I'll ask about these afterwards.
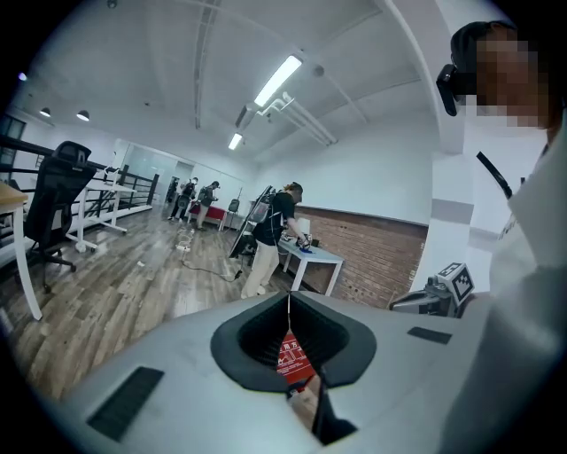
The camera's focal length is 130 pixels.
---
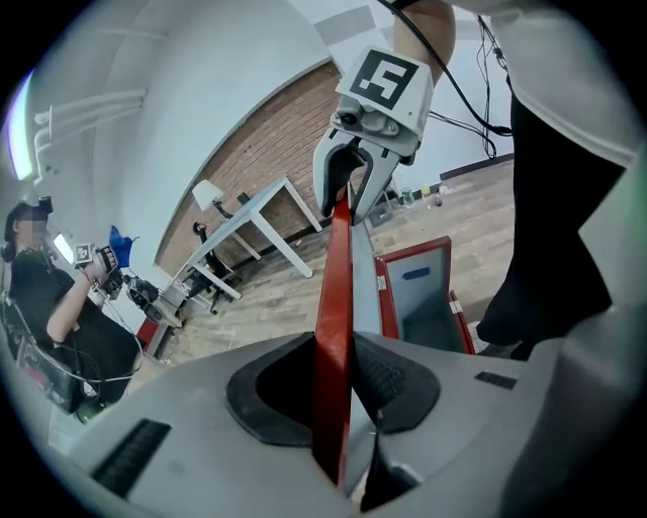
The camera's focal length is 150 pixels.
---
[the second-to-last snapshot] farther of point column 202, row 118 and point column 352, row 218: Point column 202, row 118.
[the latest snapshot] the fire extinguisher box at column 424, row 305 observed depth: 0.48 m.
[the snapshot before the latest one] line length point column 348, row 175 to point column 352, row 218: 0.69 m.
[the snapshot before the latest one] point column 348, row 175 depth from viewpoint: 1.92 m.
